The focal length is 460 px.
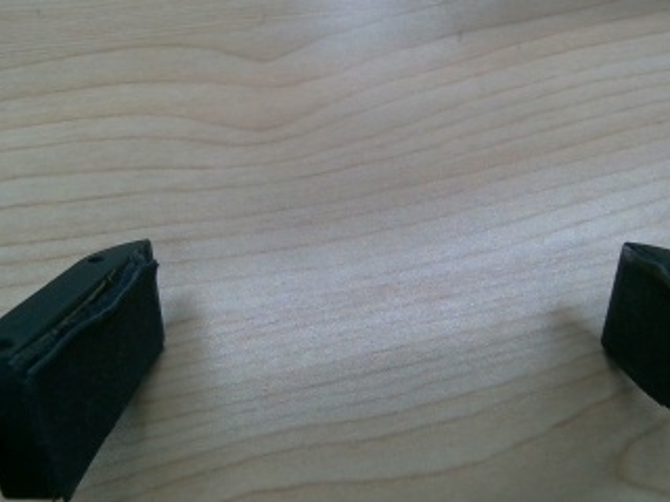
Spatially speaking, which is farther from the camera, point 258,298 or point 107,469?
point 258,298

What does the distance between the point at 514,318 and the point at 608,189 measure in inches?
2.25

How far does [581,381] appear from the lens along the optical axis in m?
0.123

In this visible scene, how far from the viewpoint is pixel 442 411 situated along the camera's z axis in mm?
120

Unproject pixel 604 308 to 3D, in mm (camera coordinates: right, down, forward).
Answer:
(78, 17, 130)

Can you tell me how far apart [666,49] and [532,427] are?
0.501ft

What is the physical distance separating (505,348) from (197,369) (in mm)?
86

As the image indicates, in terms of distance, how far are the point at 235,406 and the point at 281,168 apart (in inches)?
3.00

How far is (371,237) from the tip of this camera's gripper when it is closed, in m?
0.030

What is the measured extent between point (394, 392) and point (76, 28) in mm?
183

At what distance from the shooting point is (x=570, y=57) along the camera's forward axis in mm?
169

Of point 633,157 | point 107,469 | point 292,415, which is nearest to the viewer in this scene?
point 107,469

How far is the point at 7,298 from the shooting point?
13.5cm

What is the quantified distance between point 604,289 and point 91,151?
171mm

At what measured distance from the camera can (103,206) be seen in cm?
14.7

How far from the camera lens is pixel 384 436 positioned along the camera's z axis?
11.8cm

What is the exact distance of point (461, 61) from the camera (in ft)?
0.555

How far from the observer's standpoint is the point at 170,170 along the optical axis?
0.152 m

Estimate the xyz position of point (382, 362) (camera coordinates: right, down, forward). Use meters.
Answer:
(0.013, 0.031, 0.125)

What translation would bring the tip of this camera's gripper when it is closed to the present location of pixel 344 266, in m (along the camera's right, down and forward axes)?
(-0.007, -0.003, 0.024)

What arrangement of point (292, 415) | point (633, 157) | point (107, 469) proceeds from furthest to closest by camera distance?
point (633, 157), point (292, 415), point (107, 469)

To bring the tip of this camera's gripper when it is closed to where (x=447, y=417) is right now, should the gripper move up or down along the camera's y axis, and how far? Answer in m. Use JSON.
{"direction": "down", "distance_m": 0.036}

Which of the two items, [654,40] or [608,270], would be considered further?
[654,40]

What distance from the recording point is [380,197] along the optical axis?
146 millimetres

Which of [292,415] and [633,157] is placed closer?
[292,415]

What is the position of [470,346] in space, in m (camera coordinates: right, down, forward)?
(0.038, 0.027, 0.127)

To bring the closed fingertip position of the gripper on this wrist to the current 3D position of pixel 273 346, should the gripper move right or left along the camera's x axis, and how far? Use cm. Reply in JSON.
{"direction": "left", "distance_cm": 2.7}
